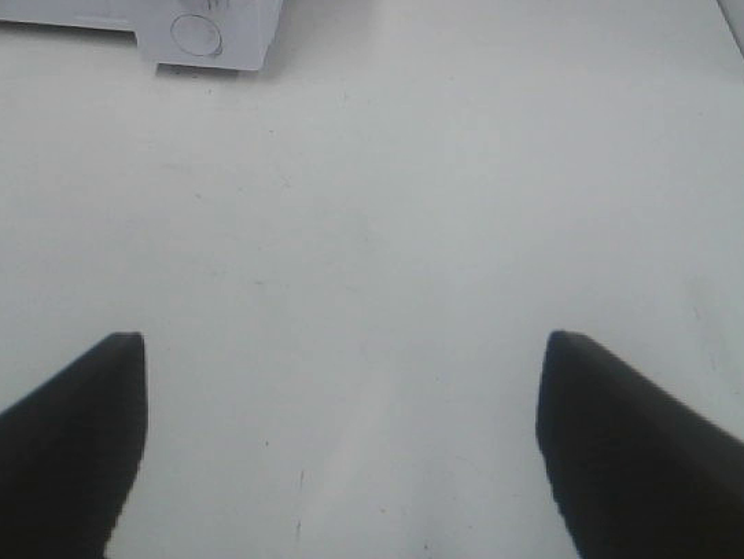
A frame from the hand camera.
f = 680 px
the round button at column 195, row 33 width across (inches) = 1.4
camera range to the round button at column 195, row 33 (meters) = 0.497
